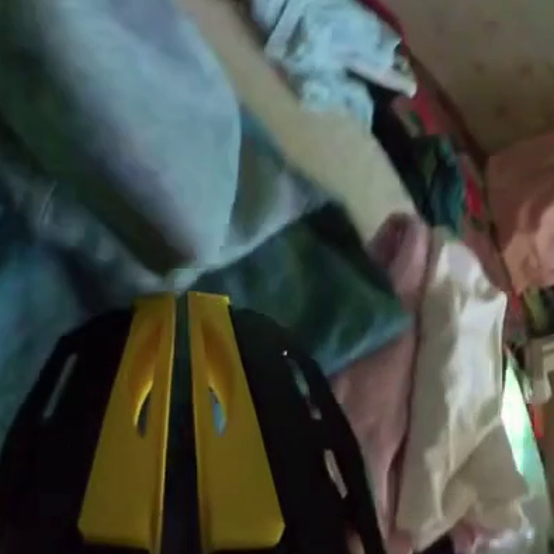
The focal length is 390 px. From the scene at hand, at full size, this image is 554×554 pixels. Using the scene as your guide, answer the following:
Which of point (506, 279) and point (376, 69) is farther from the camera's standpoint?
point (506, 279)

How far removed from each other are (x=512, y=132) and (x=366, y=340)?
2.483m

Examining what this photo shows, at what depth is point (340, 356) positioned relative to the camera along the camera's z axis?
0.306 meters

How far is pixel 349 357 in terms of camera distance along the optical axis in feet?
1.026

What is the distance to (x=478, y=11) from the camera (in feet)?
6.239

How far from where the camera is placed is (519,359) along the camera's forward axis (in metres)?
1.080

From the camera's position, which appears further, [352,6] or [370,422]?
[352,6]

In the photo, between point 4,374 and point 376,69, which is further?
point 376,69

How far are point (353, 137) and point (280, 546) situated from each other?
0.647m

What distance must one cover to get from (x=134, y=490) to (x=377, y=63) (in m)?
0.831

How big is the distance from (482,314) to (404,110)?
3.567 feet

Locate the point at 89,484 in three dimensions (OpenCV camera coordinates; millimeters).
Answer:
(-32, 37, 58)

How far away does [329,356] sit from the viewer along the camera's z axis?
29.9 centimetres

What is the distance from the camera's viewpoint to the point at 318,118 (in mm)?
569

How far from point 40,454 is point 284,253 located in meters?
0.280

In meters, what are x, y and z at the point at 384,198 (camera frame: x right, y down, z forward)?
(0.170, -0.121, 0.611)

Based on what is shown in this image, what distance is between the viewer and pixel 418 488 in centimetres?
30.2

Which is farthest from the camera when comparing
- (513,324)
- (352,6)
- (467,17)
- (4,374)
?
(467,17)

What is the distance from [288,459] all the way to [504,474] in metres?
0.417

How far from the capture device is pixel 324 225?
0.377 m

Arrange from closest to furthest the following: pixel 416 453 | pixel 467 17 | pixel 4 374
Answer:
1. pixel 4 374
2. pixel 416 453
3. pixel 467 17

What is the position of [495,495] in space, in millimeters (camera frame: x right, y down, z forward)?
(241, 215, 347)

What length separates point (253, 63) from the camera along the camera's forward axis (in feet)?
1.691
